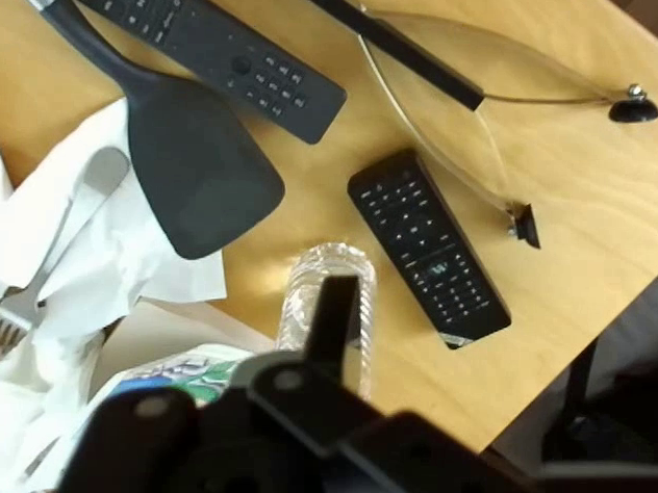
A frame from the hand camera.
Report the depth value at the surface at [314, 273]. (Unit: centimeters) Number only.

54.6

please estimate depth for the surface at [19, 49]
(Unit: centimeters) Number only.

52.4

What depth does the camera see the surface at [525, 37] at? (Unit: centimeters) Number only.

48.3

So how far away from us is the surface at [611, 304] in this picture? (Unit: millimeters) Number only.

583

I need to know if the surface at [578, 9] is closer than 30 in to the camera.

yes

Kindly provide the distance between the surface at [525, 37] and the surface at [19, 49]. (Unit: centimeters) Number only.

33.2

